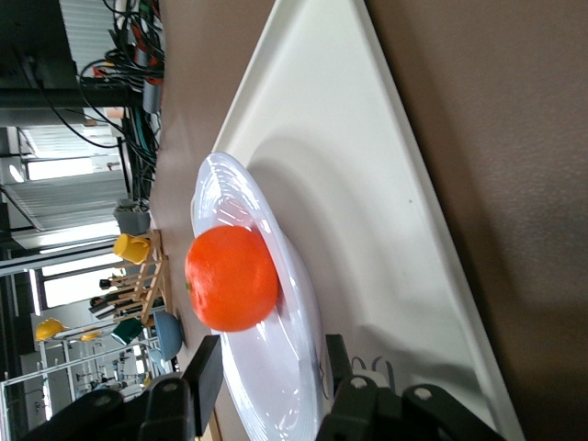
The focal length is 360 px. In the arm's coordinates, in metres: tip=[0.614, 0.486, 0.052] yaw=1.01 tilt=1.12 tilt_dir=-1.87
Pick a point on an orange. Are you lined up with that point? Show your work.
Orange: pixel (231, 278)
Where the gripper would land if it went straight down: (298, 342)
Error right in the image ≈ -0.075 m
Error up in the image ≈ 0.000 m
Image right, in the arm's axes = (cos(yaw), sin(yaw)) = (cos(1.01), sin(1.01)) = (0.532, 0.847)
Image up, in the arm's axes = (-sin(yaw), cos(yaw)) = (-0.847, 0.532)
Move = error right × image right + error up × image up = -0.075 × (0.532, 0.847) + 0.000 × (-0.847, 0.532) = (-0.040, -0.064) m
Goal = tip + move = (0.614, 0.486) + (-0.040, -0.064) = (0.574, 0.422) m
Distance to move = √((-0.040)² + (-0.064)²) = 0.075 m
Lined up (within 0.02 m)? 0.075 ≥ 0.02, so no
